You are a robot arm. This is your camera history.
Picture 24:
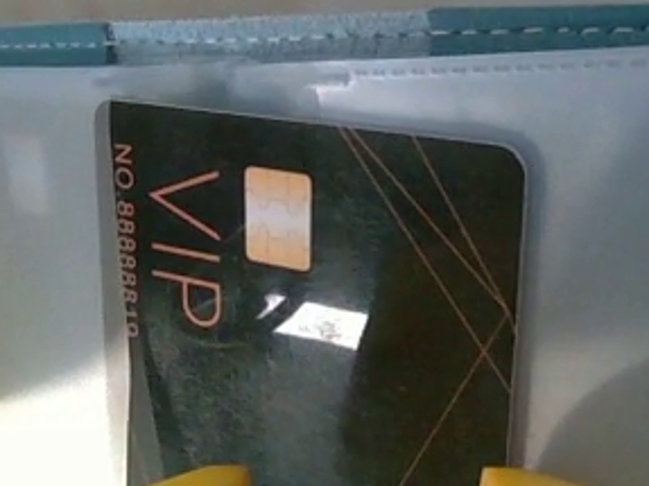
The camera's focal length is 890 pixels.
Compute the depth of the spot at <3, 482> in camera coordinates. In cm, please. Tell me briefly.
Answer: Around 15.4 centimetres.
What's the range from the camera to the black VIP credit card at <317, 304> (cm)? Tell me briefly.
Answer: About 10.2 centimetres from the camera.
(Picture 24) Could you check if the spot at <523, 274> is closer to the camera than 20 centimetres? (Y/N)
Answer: Y
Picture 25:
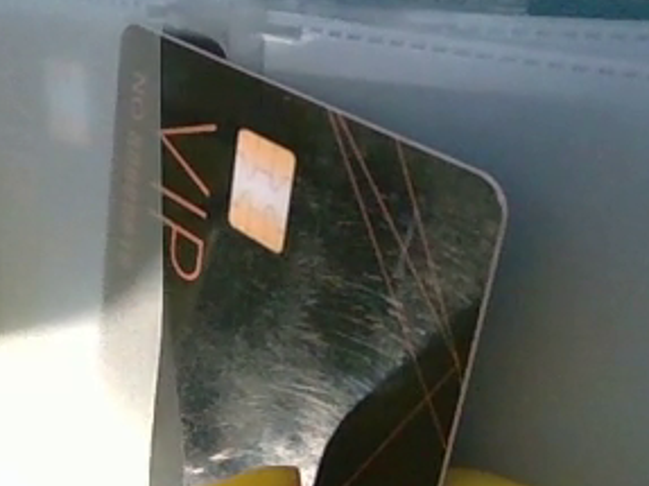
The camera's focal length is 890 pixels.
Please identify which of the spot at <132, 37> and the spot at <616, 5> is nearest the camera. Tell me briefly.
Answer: The spot at <616, 5> sits closer.
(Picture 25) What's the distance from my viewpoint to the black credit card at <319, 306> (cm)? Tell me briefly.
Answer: Its depth is about 9.7 centimetres.
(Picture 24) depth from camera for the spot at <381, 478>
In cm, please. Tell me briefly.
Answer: I'd estimate 10.4 centimetres.
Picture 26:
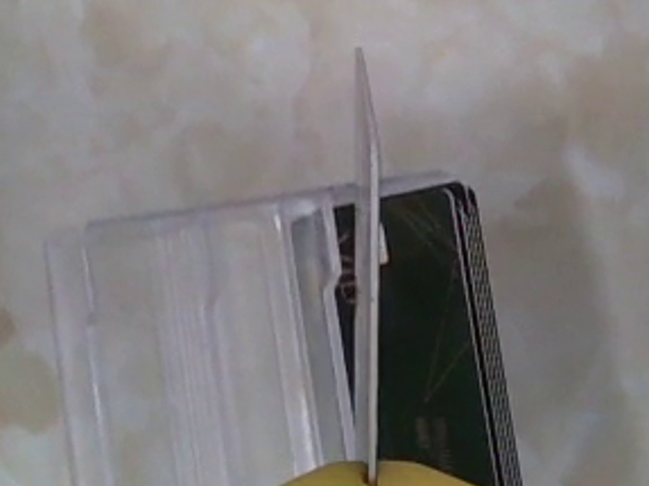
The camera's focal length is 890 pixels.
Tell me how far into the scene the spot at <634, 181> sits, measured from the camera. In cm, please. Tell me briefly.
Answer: Roughly 31.0 centimetres from the viewpoint.
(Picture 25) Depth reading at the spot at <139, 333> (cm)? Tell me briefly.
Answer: About 12.9 centimetres.
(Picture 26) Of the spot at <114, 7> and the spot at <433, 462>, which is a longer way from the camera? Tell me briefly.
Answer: I think the spot at <114, 7>.
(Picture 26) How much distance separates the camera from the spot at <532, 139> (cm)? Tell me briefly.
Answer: About 30.7 centimetres.
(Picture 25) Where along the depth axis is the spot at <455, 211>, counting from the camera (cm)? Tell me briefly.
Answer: The depth is 8.7 centimetres.
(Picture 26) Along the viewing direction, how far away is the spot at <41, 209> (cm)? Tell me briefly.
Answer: It's roughly 28.7 centimetres from the lens.
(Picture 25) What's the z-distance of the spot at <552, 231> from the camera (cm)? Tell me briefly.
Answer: It's about 9.4 centimetres away.
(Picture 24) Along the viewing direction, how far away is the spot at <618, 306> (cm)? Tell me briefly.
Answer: Approximately 8.8 centimetres.
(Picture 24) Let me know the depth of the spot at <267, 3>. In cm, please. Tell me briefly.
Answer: Roughly 11.3 centimetres from the viewpoint.
